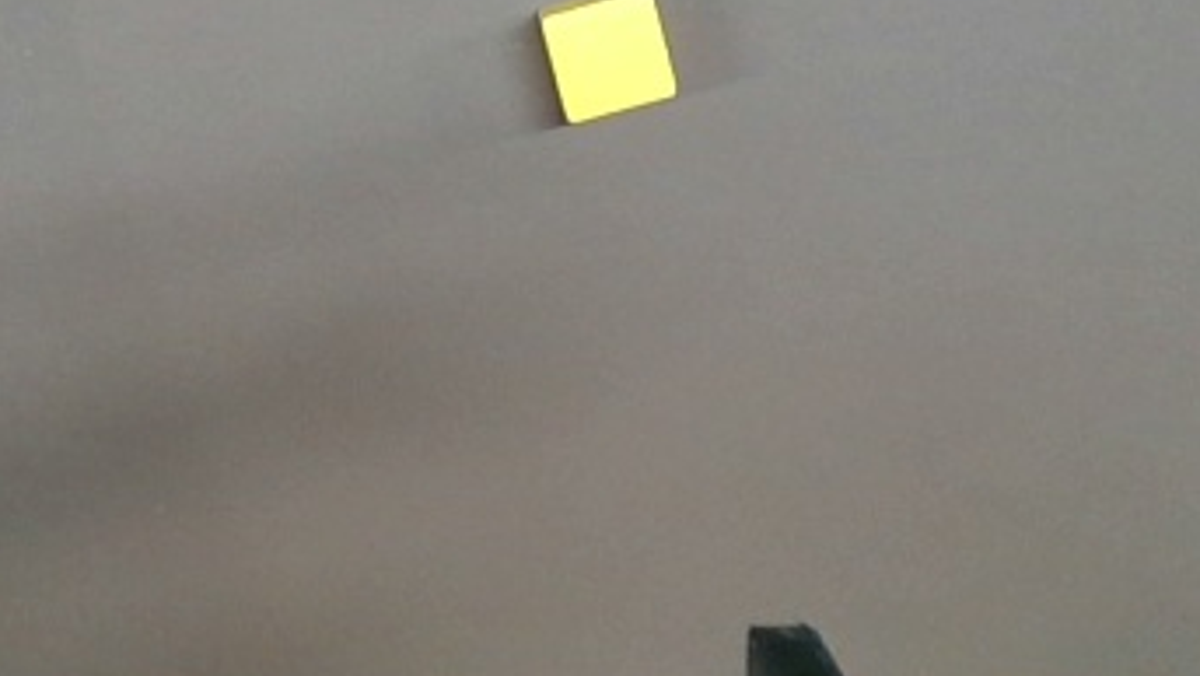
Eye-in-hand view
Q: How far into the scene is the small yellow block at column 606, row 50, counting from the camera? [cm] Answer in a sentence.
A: Looking through the camera, the small yellow block at column 606, row 50 is about 61.3 cm away.
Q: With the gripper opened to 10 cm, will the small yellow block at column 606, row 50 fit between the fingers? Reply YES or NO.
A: YES.
